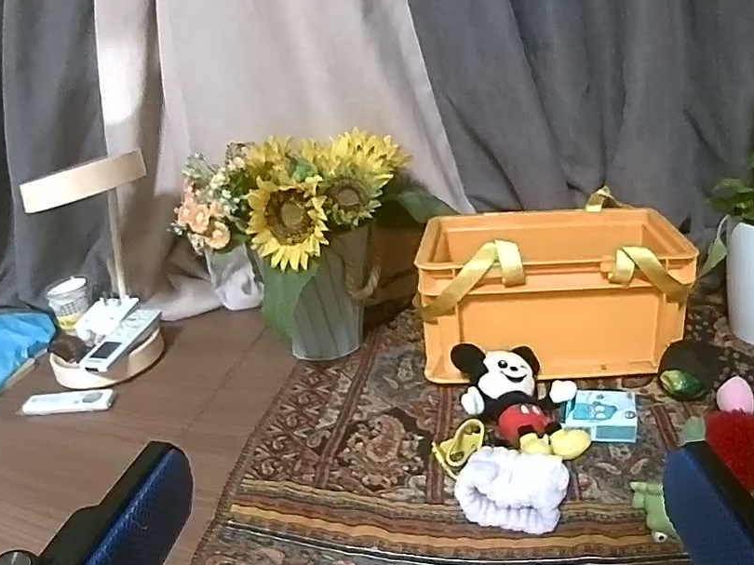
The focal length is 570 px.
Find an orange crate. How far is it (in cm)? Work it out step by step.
Location: (556, 302)
Edge pixels: (416, 312), (695, 275)
Apparent span = √((695 − 416)² + (312 − 275)²) = 281 px
Real span ≈ 29.5 cm
Distance from the camera = focal length × real span / apparent span = 570 × 29.5 / 281 = 59.8 cm
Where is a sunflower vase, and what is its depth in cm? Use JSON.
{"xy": [309, 247], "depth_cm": 56.8}
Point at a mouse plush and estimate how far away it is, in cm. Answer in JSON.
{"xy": [518, 396], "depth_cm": 52.6}
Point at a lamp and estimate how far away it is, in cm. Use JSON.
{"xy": [85, 182], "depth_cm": 59.7}
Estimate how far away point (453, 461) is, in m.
0.49
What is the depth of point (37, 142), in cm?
75.9
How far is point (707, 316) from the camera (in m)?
0.71
